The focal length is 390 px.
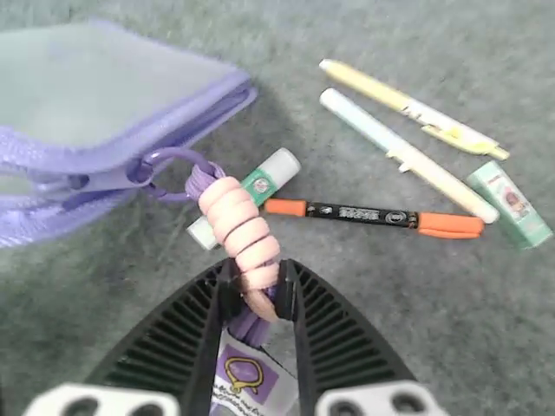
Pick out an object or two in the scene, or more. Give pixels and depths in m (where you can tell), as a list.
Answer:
- purple tag (247, 377)
- orange marker (373, 214): 0.255 m
- yellow pen (408, 107): 0.280 m
- pink coiled zip charm (244, 229): 0.133 m
- pale blue pen (399, 155): 0.266 m
- green eraser (512, 204): 0.253 m

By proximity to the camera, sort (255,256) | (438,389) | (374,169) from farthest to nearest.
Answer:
(374,169) → (438,389) → (255,256)

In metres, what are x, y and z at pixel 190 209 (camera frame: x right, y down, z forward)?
(-0.064, 0.000, 0.260)

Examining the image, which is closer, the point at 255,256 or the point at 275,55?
the point at 255,256

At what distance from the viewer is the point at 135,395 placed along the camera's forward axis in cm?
7.2

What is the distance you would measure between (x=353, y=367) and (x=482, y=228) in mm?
211

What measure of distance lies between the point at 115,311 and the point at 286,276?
16.6cm

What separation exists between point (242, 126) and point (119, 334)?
157 millimetres

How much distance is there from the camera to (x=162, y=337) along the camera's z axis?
91 millimetres

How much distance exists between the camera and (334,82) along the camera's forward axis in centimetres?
29.0

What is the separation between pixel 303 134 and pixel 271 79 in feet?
0.165

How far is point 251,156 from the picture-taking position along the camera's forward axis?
272 mm

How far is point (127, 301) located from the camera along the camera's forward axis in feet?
0.800

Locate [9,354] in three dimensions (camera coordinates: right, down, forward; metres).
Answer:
(-0.167, 0.088, 0.234)

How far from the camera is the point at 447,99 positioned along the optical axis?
0.947 ft

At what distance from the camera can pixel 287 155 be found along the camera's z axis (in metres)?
0.257

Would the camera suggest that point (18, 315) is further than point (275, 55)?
No

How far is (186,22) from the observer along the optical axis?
0.302 metres
